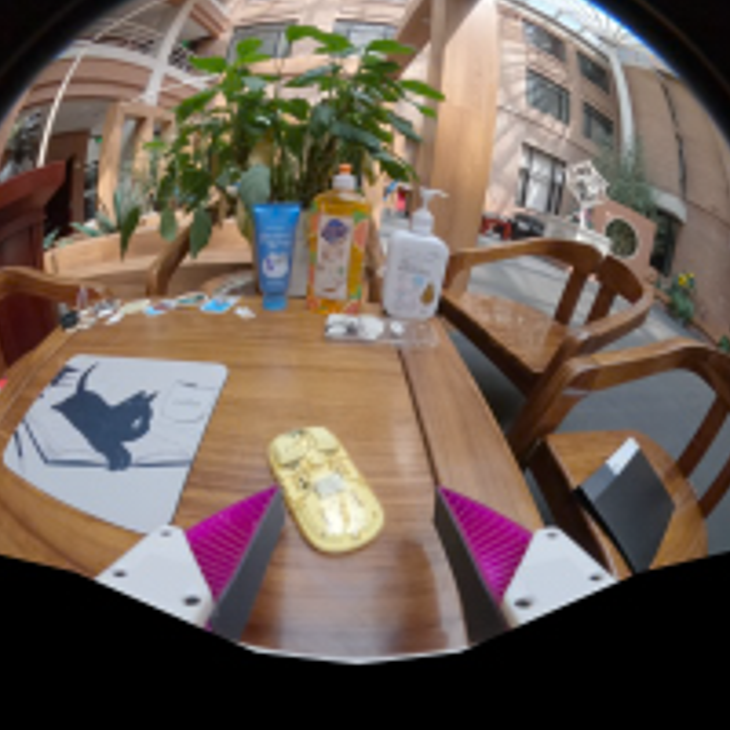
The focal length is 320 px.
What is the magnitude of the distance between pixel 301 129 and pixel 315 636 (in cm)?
106.1

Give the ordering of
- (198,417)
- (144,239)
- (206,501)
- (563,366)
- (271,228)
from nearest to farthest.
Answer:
(206,501) → (198,417) → (271,228) → (563,366) → (144,239)

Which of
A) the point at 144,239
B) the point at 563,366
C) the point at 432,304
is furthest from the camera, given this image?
the point at 144,239

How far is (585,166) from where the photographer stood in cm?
383.2

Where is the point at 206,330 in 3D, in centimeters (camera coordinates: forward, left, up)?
(39.4, 21.5, 4.8)

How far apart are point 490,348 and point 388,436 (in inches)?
28.08

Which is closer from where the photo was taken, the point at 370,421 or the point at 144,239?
the point at 370,421

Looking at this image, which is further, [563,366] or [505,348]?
[505,348]

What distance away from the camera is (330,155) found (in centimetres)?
70.9

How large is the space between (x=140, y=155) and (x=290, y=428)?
6574mm

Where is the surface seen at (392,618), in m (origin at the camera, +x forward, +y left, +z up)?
(0.141, -0.017, -0.147)

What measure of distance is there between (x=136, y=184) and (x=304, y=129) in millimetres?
5816

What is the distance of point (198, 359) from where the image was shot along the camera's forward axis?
1.105ft

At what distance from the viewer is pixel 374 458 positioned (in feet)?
0.82

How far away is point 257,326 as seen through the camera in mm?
419

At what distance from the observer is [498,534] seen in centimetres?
10.3

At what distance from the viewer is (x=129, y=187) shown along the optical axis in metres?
3.79

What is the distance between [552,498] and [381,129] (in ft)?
3.70

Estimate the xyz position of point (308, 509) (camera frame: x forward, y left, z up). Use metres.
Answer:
(0.193, 0.037, -0.095)

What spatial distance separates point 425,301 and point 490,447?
10.17 inches

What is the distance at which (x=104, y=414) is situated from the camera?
234 millimetres

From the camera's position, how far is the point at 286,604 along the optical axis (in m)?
0.14

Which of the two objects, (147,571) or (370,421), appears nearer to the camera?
(147,571)
